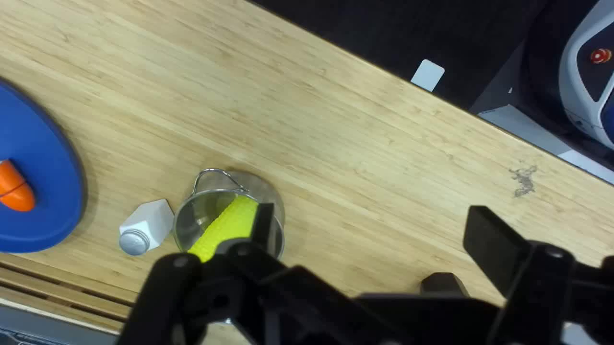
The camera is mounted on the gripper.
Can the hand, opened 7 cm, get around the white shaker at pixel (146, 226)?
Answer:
yes
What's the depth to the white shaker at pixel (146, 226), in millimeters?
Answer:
381
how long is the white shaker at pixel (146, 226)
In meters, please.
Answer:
0.069
